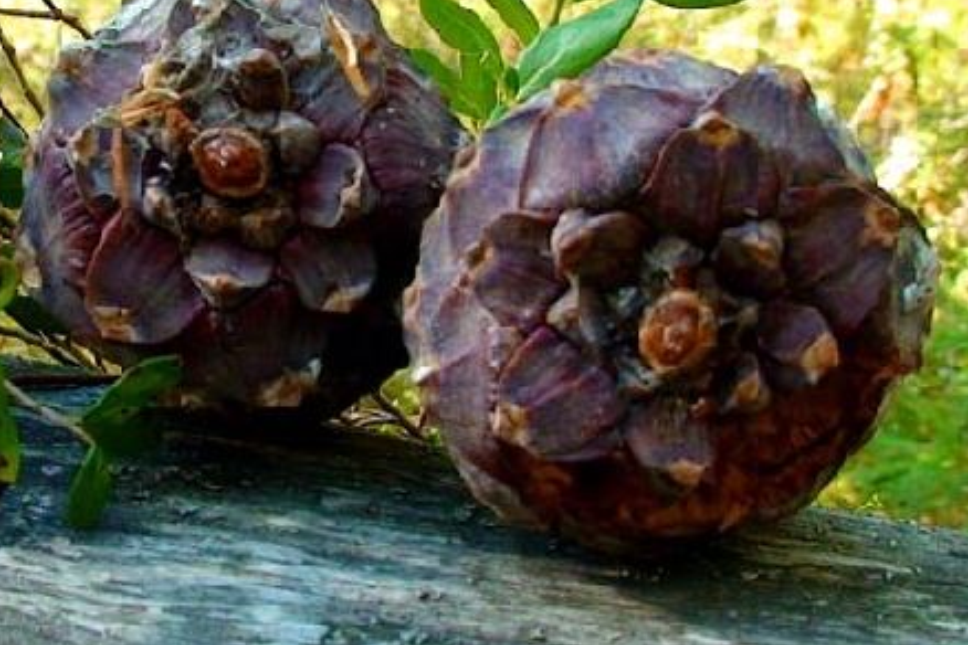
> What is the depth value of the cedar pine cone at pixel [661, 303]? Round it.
29 centimetres
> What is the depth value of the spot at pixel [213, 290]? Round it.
32 centimetres
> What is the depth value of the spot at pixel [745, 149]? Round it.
29 centimetres
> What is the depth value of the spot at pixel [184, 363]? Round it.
34 centimetres
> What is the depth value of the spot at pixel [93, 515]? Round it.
34 centimetres
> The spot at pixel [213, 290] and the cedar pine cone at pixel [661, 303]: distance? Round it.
6 centimetres
